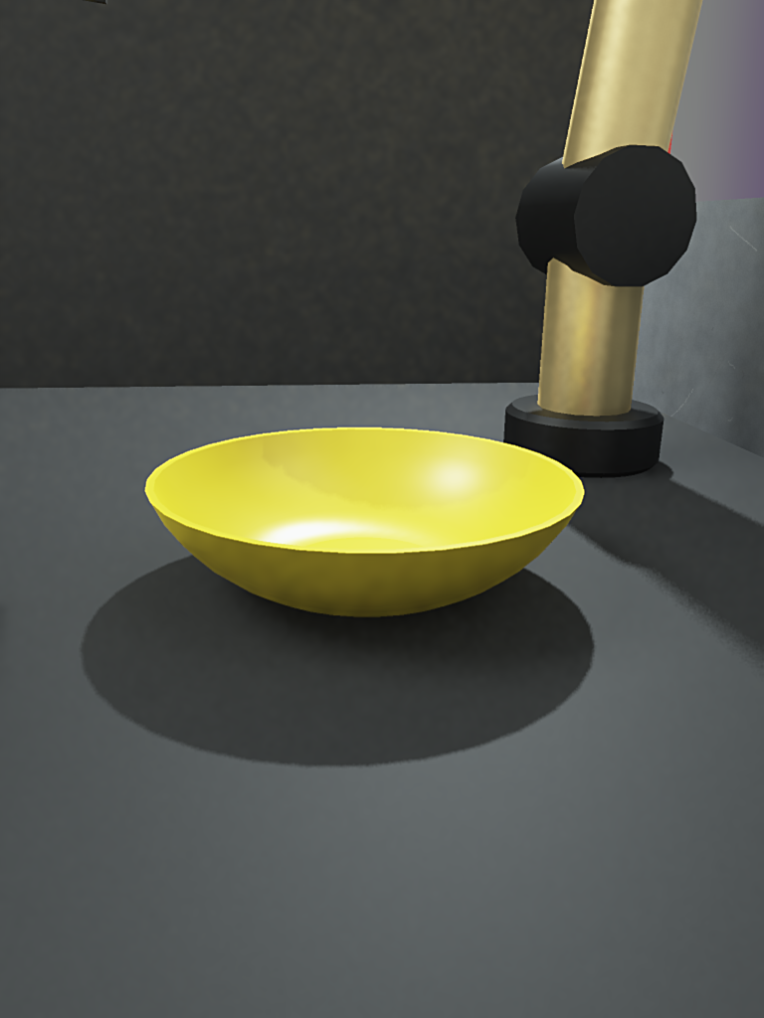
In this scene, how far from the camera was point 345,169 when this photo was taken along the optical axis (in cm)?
79.4

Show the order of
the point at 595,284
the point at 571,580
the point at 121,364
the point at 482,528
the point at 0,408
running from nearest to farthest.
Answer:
the point at 571,580 < the point at 482,528 < the point at 595,284 < the point at 0,408 < the point at 121,364

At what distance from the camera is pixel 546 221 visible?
494 mm

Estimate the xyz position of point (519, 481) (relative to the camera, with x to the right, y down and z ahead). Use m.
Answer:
(0.063, -0.013, 0.384)

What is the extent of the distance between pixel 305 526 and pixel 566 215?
234 millimetres

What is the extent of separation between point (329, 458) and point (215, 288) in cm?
45.4

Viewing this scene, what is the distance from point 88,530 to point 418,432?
0.558 feet

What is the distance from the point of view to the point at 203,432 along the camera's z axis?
1.996 ft

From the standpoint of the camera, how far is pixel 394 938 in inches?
6.90

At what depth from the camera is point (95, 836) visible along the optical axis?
203mm

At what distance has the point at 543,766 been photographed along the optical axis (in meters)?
0.233

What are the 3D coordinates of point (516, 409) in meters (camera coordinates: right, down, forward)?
(0.086, -0.064, 0.533)

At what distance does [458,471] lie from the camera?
41.0 cm

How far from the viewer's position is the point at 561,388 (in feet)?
1.701

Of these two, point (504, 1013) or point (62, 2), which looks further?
point (62, 2)

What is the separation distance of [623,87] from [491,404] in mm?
303

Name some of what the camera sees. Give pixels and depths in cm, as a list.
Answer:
- bowl (364, 511): 41.0 cm

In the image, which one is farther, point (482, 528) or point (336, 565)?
point (482, 528)
